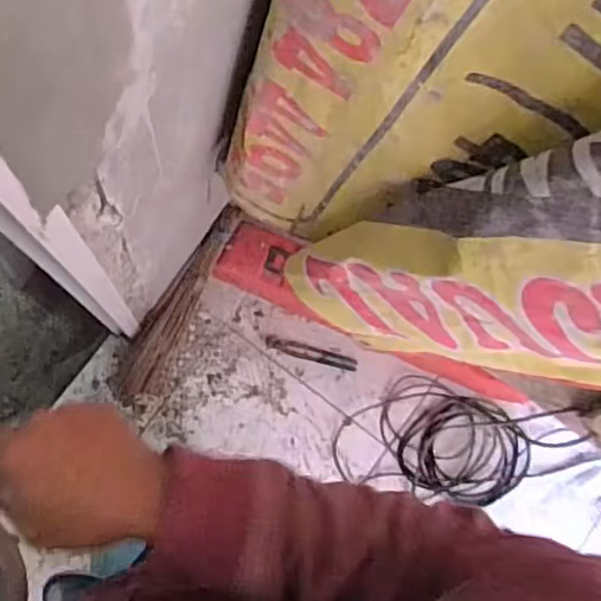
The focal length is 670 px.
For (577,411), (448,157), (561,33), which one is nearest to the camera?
(561,33)

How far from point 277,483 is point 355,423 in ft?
4.38

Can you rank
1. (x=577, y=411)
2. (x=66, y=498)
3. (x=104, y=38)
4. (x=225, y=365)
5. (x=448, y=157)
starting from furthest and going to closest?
1. (x=225, y=365)
2. (x=577, y=411)
3. (x=448, y=157)
4. (x=104, y=38)
5. (x=66, y=498)

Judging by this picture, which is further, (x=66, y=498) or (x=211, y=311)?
(x=211, y=311)

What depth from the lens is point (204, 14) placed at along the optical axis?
1.885 feet

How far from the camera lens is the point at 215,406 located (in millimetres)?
1603

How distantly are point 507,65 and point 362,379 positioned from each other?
1.16 m

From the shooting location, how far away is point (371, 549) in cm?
34.2

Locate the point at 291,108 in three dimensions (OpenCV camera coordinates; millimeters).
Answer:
(-14, -209, 734)

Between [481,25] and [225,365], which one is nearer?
[481,25]

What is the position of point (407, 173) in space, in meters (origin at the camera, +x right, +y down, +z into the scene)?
(0.109, -0.137, 0.750)

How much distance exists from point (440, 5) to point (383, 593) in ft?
1.41

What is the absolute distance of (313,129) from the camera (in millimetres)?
752

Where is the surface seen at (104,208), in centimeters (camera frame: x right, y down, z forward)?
(-21.6, -10.2, 70.7)

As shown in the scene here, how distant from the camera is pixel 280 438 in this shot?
162.1cm

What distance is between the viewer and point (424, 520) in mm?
359

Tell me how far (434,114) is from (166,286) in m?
0.89

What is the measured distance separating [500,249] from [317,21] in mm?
279

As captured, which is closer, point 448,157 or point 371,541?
point 371,541

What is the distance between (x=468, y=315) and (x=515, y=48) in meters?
0.38

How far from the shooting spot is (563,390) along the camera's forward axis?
103.8 cm

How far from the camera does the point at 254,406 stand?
1622 millimetres

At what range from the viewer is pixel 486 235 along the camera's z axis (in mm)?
680
